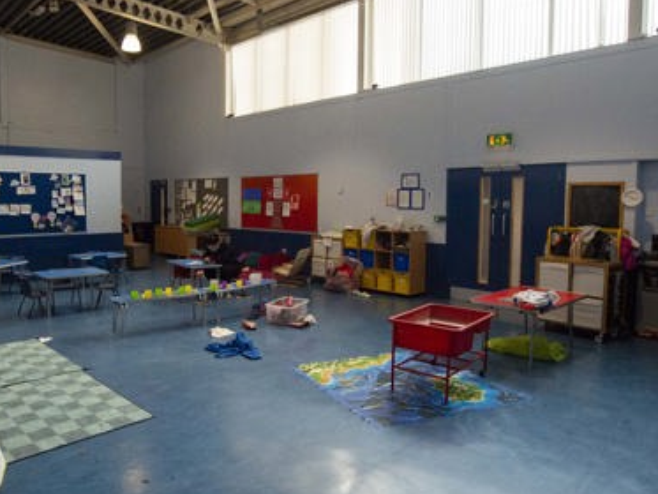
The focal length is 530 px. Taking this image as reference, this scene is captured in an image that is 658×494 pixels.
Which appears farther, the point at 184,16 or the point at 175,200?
the point at 175,200

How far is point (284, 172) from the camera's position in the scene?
1121cm

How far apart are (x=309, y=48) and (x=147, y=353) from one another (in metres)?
7.34

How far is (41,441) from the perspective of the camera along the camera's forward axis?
3.47 meters

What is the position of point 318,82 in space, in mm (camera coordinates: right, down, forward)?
(-264, -3294, 10513)

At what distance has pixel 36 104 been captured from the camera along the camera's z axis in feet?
40.8

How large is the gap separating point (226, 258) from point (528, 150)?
4.89 m

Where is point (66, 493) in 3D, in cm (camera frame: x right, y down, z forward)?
(-153, 142, 291)

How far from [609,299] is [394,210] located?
365cm

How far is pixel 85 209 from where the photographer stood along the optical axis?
10.6 metres

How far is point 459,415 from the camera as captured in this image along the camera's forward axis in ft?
14.2

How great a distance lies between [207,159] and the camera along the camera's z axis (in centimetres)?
1298

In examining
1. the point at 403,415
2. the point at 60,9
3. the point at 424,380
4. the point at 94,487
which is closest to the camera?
the point at 94,487

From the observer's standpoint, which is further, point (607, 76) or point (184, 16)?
point (184, 16)

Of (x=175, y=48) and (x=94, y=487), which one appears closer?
(x=94, y=487)

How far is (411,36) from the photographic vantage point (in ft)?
29.5

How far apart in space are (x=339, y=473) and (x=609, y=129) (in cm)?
583

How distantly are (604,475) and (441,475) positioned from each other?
1001 mm

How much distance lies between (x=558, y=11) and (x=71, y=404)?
24.8 ft

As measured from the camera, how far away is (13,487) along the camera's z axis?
2943mm

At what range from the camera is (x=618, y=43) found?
7005 mm

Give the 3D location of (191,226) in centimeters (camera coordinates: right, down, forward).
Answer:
(-342, -51, 1262)

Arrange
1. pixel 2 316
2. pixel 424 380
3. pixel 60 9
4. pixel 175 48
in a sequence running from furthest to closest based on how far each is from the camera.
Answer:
pixel 175 48
pixel 60 9
pixel 2 316
pixel 424 380
